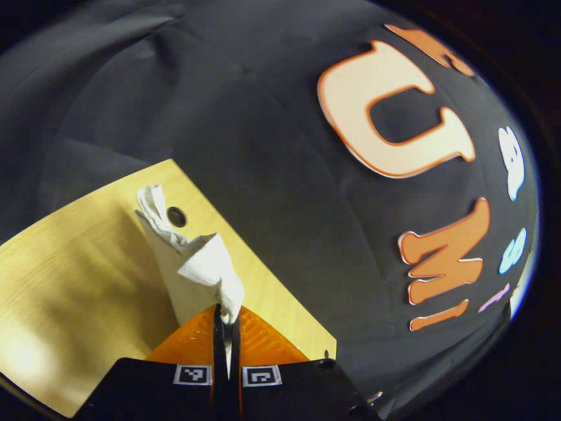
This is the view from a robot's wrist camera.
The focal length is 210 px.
Depth check: is the spot at (134,242) in front of the spot at (241,363) from the camera's point of view? Reply YES or NO.

NO

Quick one: the spot at (288,123) or the spot at (352,215), which is farther out from the camera?

the spot at (352,215)

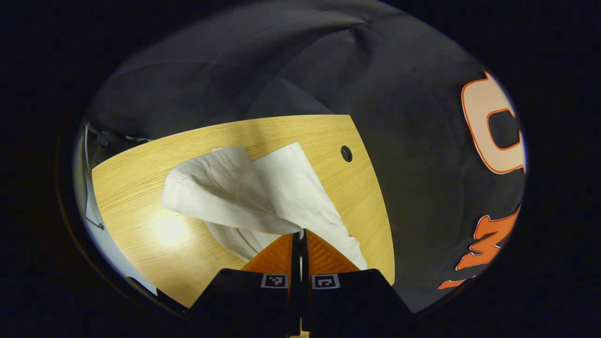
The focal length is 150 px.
Depth check: is the spot at (311,191) in front of the spot at (219,183) from the camera's point of view? Reply YES or NO.

NO

Quick one: the spot at (196,207) or the spot at (290,142), which is farther out from the camera?

the spot at (290,142)

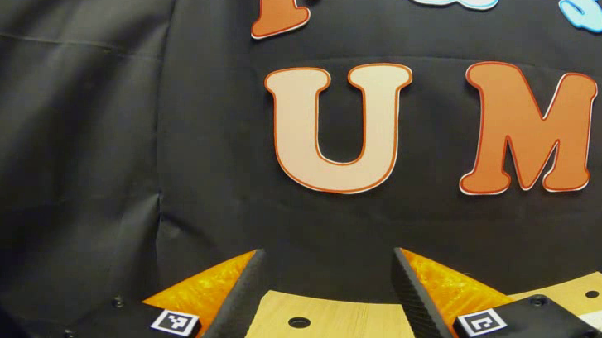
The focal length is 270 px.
Depth check: is the spot at (183,272) in front of the spot at (296,59) from the camera's point of view? Reply YES or NO.

NO

Quick one: the spot at (332,40) or the spot at (250,107), which is farther out from the camera?

the spot at (250,107)

